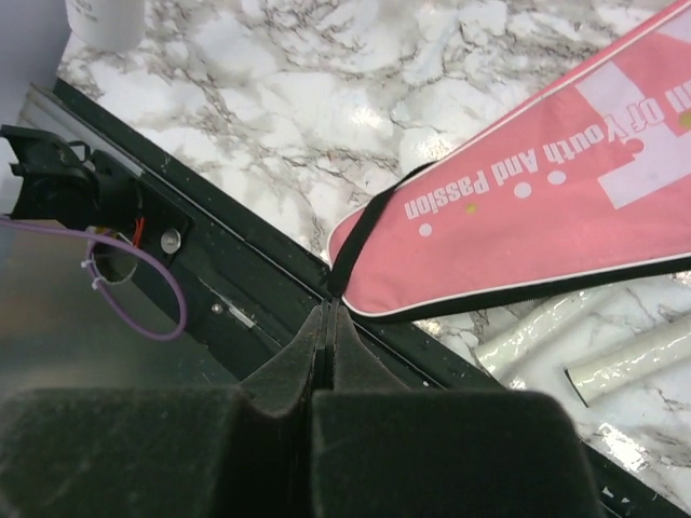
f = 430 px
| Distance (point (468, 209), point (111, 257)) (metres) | 0.450 |
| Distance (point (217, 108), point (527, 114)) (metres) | 0.331 |
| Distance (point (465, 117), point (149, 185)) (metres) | 0.380 |
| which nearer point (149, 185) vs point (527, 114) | point (527, 114) |
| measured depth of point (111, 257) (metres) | 0.539 |
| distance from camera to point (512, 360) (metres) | 0.322 |
